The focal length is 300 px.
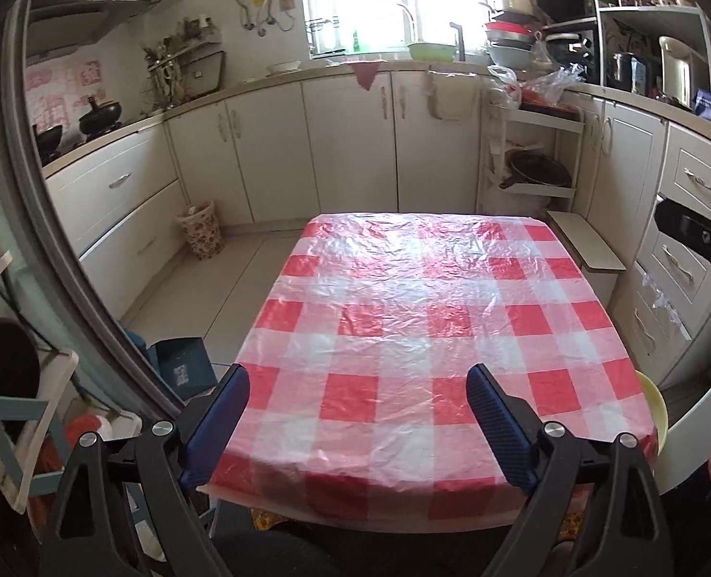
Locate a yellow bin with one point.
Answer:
(654, 407)

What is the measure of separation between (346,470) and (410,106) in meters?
1.209

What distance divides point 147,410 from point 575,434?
2.431 feet

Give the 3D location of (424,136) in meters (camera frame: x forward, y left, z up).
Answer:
(1.089, -0.285, 0.625)

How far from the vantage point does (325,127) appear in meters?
1.116

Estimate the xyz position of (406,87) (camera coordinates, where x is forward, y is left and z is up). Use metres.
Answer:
(0.965, -0.202, 0.791)

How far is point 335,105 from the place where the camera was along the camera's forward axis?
105.1 centimetres

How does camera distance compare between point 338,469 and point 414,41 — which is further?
point 414,41

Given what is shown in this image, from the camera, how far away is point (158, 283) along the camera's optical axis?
1204mm

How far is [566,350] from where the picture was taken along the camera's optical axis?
0.938ft

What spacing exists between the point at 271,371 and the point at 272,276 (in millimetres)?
931

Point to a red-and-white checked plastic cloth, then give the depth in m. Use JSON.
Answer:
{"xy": [406, 311], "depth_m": 0.373}

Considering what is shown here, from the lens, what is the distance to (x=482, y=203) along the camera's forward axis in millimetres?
1161

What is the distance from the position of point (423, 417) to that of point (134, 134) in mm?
1466

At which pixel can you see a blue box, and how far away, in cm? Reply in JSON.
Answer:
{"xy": [180, 364], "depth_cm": 84.3}

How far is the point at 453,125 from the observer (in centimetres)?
103.8

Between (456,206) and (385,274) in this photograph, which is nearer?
(385,274)

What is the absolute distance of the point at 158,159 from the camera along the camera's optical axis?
3.657ft

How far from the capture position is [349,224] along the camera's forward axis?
22.19 inches

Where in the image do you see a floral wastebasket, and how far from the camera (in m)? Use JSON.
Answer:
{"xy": [202, 229], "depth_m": 1.285}

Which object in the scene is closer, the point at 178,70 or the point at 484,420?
the point at 484,420
